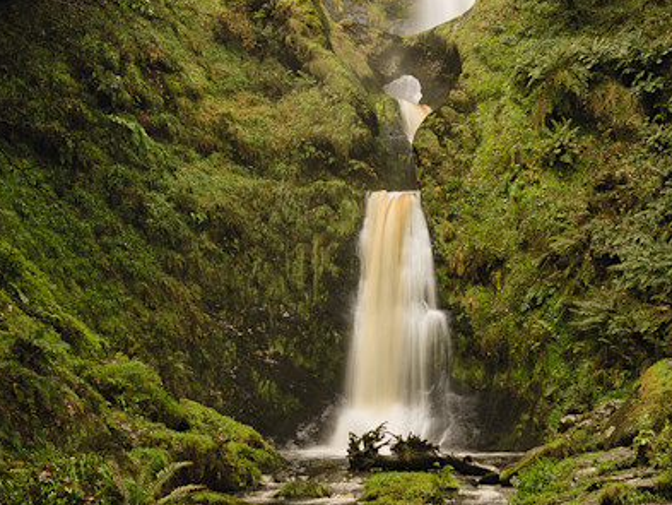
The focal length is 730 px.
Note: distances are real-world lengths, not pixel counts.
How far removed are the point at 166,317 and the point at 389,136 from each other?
38.9 ft

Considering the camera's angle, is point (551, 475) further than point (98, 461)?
Yes

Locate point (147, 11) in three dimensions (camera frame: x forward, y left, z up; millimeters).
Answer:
(19574, 4741, 6132)

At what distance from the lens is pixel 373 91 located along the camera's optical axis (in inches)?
1096

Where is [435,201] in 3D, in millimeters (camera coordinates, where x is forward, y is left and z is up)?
(20225, -2791, 1398)

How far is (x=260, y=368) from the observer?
682 inches

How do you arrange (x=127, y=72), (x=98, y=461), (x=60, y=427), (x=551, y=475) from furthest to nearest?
(x=127, y=72) → (x=551, y=475) → (x=60, y=427) → (x=98, y=461)

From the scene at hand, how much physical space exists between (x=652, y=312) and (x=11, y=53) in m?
13.1

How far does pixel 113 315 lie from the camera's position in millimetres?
14361

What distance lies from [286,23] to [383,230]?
753 cm

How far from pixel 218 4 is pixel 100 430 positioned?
55.2ft

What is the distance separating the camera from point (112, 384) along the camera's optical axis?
1092cm

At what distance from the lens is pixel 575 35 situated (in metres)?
17.9

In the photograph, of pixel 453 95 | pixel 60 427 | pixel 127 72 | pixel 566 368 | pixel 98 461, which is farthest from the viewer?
pixel 453 95

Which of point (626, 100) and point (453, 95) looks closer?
point (626, 100)

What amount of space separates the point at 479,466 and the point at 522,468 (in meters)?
1.25

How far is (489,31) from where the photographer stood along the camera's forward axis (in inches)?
890

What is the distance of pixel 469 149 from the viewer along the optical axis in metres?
20.4

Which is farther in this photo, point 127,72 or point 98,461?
point 127,72

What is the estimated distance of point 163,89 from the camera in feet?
61.3

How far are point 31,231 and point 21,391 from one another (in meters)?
6.19

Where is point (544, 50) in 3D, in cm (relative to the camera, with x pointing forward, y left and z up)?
(1777, -512, 490)

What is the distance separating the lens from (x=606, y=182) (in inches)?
588
